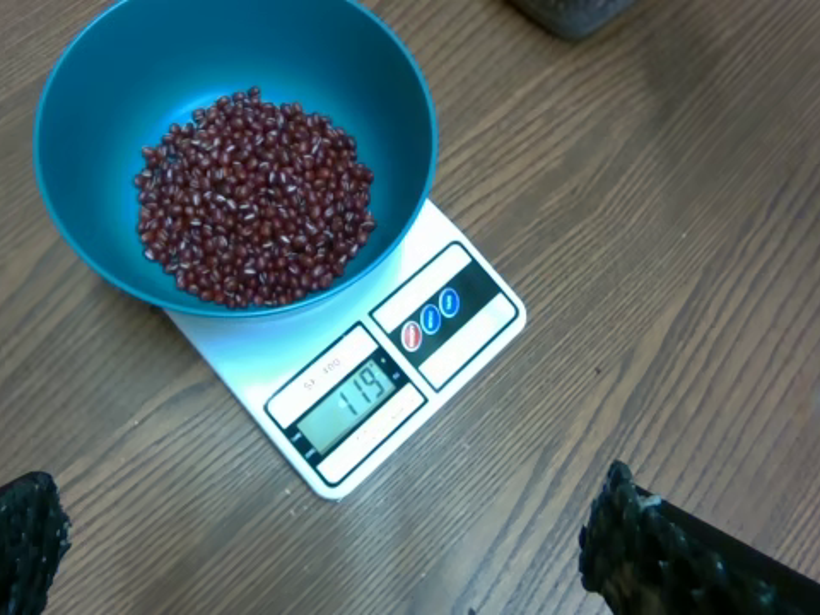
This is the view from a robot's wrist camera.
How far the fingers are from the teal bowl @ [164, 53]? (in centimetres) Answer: 25.5
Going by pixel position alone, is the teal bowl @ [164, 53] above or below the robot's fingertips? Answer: Above
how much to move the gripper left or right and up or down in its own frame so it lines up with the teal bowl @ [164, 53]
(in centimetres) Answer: 8.5 left and 6.6 up
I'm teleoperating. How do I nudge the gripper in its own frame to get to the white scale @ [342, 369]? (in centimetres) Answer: 0.4 right, 8.3 down and 17.5 forward
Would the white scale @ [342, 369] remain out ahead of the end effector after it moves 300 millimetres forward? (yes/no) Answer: No
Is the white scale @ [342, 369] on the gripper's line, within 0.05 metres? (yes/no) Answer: No
